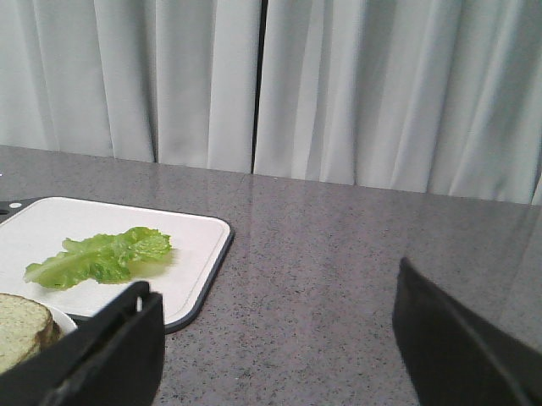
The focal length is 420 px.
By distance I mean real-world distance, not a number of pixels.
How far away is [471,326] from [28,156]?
34.67 inches

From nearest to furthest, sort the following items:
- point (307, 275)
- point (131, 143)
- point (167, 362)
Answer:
1. point (167, 362)
2. point (307, 275)
3. point (131, 143)

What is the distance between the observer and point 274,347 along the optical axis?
40.8 centimetres

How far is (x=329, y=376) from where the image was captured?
1.249 feet

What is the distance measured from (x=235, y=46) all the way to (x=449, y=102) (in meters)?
0.383

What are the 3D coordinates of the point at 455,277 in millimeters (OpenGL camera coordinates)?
(242, -110, -546)

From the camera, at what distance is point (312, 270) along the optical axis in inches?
20.98

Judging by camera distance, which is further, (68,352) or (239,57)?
(239,57)

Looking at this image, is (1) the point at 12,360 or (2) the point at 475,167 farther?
(2) the point at 475,167

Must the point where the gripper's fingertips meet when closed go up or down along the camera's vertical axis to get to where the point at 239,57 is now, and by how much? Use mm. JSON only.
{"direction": "up", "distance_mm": 269}

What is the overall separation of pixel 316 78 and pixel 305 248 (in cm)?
32.6

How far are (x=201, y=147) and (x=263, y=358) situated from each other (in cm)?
51.7

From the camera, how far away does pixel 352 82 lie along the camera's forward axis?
71.7cm

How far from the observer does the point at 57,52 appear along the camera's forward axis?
2.518 feet

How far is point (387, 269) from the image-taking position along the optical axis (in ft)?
1.802

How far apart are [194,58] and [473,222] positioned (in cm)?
56.2

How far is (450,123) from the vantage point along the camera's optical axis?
0.744 meters

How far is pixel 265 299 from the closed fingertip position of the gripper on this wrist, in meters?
0.366

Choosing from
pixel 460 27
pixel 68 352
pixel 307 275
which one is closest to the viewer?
pixel 68 352

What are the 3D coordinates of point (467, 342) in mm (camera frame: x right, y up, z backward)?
(37, -28, -78)

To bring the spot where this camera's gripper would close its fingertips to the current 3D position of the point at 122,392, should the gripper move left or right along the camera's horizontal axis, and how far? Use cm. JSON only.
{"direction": "left", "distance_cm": 3.4}

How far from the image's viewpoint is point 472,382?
75mm

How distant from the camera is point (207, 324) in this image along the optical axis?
1.409 ft

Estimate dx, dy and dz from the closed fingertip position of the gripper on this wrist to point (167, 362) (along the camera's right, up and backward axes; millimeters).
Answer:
(-95, -122, -265)

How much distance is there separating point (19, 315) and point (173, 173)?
1.481ft

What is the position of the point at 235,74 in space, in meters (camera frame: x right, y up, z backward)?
(-0.060, 0.213, -0.745)

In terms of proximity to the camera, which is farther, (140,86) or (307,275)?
(140,86)
